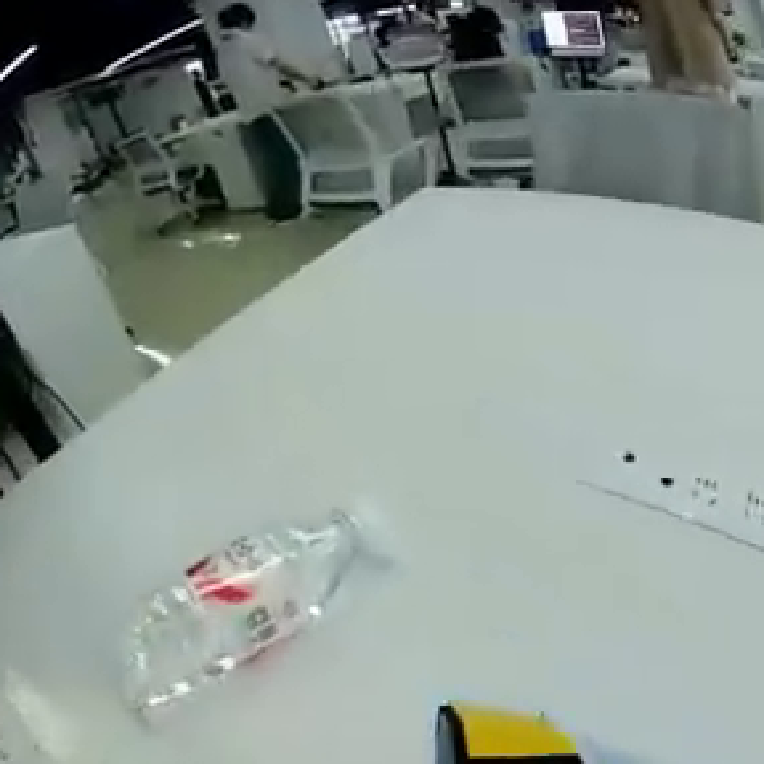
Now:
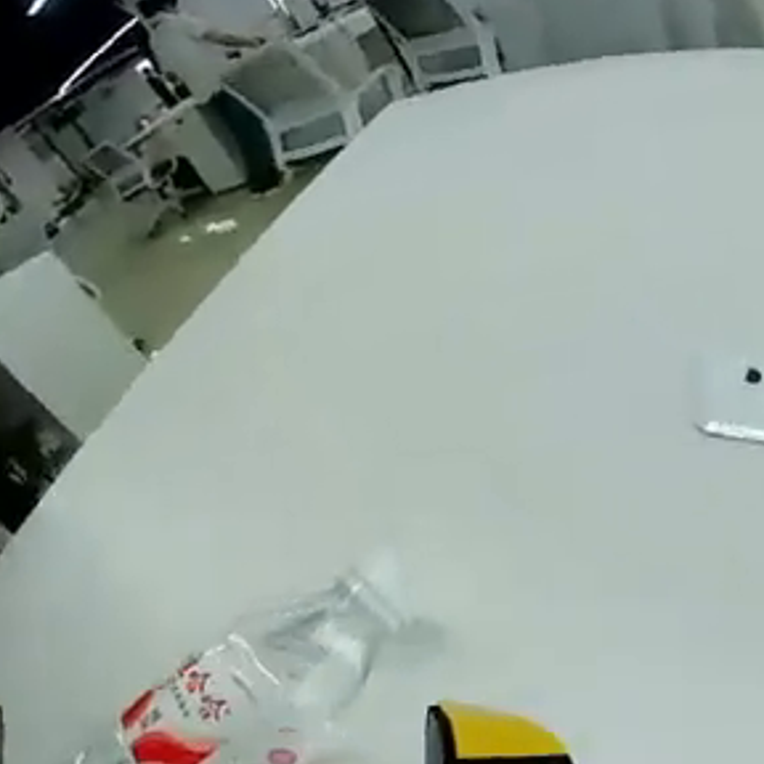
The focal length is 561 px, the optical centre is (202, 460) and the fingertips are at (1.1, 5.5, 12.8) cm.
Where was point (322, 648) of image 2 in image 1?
[325, 547]
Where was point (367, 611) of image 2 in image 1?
[355, 533]
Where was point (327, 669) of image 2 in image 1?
[326, 560]
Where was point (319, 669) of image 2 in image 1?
[322, 558]
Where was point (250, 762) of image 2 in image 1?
[271, 606]
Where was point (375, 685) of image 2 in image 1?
[342, 591]
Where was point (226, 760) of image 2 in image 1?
[256, 601]
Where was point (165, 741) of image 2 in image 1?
[214, 583]
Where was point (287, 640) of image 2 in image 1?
[299, 540]
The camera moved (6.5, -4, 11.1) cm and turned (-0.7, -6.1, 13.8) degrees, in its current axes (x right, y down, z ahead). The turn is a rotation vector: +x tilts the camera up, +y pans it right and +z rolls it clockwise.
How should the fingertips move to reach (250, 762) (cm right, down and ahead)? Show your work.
Match in image 1: (271, 606)
Lens distortion: too large to triangulate
Estimated depth ≈ 16.0 cm
Right of the camera ≈ 1.5 cm
Down from the camera ≈ 9.7 cm
From the fingertips = (right, down, depth) − fingertips = (1.5, 9.7, 16.0) − (1.1, 5.5, 12.8) = (0.4, 4.2, 3.2) cm
Between the fingers? no
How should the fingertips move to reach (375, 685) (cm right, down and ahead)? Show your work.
Match in image 1: (342, 591)
Lens distortion: too large to triangulate
Estimated depth ≈ 19.5 cm
Right of the camera ≈ 6.6 cm
Down from the camera ≈ 8.6 cm
From the fingertips = (right, down, depth) − fingertips = (6.6, 8.6, 19.5) − (1.1, 5.5, 12.8) = (5.5, 3.1, 6.7) cm
Between the fingers? no
